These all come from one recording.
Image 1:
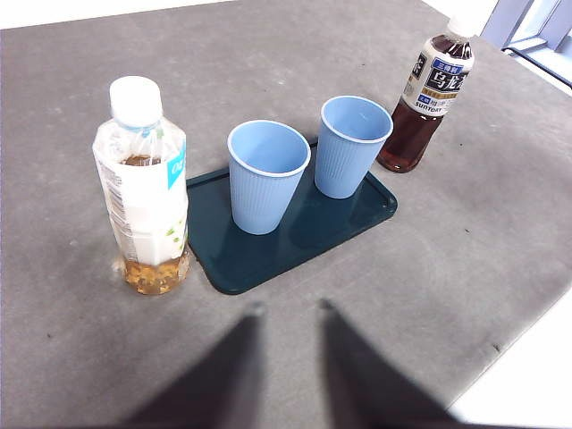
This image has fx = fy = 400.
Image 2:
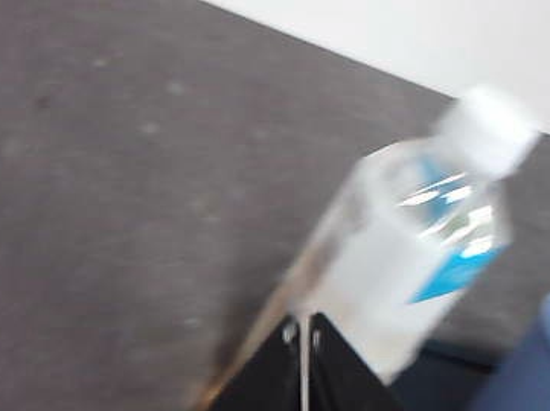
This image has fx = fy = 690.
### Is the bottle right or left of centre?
right

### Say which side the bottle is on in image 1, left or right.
left

